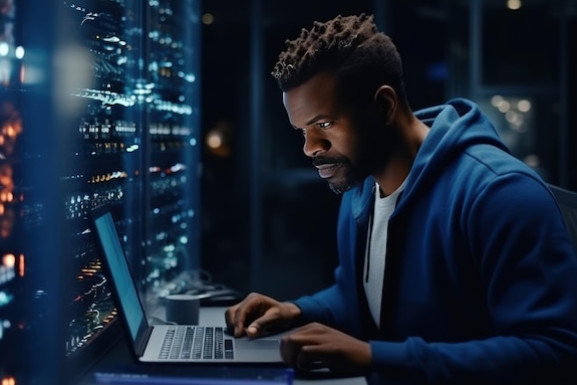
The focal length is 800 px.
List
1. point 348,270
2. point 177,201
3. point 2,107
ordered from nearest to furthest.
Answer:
point 2,107
point 348,270
point 177,201

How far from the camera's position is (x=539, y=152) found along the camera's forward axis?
5562 mm

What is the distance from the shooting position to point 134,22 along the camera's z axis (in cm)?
219

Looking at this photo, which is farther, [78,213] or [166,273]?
[166,273]

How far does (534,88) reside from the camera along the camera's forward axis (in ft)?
17.8

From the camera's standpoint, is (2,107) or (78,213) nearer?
(2,107)

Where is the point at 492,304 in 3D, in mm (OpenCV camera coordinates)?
(360, 197, 1419)

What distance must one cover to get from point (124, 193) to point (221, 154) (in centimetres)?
406

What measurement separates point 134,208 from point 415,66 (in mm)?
3800

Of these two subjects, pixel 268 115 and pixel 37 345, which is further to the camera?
pixel 268 115

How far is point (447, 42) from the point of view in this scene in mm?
5626

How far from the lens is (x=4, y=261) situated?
4.31 feet

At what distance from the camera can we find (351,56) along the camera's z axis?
1677 mm

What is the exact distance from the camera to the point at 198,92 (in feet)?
10.4

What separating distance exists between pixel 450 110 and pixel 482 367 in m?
0.67

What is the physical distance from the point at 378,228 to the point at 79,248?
0.67 metres

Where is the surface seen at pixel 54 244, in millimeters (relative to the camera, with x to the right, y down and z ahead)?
(-379, 84, 1299)

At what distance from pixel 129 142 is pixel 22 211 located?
2.69ft

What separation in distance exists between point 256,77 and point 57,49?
14.8 ft

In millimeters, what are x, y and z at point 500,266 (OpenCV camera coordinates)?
(367, 129, 1392)

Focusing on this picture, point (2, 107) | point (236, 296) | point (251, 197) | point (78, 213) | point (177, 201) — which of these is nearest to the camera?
point (2, 107)

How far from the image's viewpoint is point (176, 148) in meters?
2.83

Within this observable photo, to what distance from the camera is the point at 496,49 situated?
5.67 metres
